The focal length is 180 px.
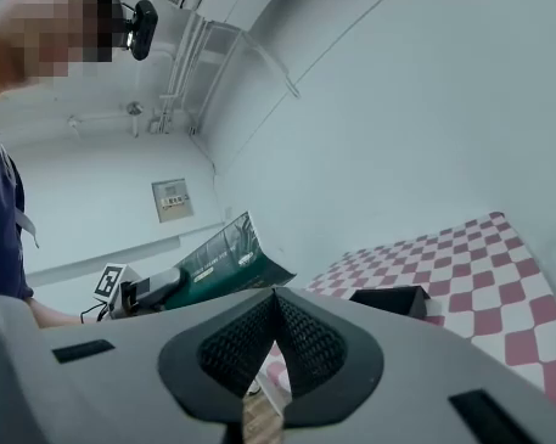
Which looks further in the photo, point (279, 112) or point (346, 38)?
point (279, 112)

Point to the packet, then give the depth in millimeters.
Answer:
[218, 258], 198 millimeters

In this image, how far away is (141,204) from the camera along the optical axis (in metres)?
2.010

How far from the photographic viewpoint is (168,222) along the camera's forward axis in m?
2.171

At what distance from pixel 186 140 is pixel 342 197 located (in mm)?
2549

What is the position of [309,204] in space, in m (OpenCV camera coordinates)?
(0.259, -0.137, 1.485)

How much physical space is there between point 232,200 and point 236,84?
4.831 feet

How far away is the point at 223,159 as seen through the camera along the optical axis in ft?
7.817

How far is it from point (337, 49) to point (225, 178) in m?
2.002

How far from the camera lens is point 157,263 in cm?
203.3

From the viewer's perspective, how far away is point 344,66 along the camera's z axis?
0.917 metres

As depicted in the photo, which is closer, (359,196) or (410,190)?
(410,190)

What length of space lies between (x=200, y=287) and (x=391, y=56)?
1348 millimetres

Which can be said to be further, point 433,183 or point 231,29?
point 231,29

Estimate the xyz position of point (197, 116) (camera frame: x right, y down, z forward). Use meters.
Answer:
(-1.228, -1.579, 2.369)

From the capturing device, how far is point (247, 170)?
201.5 centimetres

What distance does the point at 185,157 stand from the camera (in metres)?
2.480

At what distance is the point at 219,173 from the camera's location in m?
2.555
